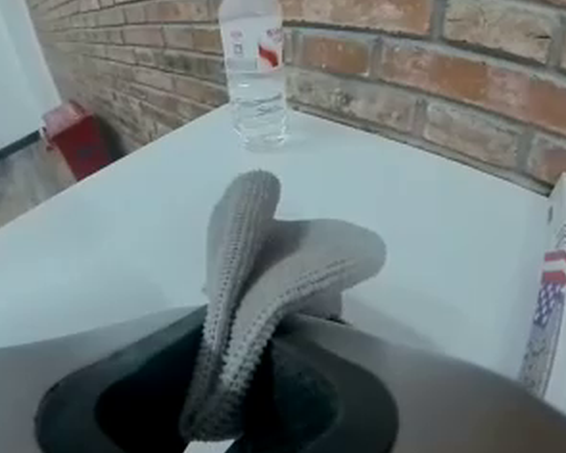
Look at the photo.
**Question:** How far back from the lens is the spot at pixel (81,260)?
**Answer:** around 24.5 cm

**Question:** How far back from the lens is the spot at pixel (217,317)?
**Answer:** around 9.4 cm

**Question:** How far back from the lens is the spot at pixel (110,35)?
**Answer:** around 66.0 cm

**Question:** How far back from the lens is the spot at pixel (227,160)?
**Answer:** around 35.2 cm

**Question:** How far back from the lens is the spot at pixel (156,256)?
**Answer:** around 25.3 cm

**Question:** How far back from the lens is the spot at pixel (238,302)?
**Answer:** around 9.8 cm

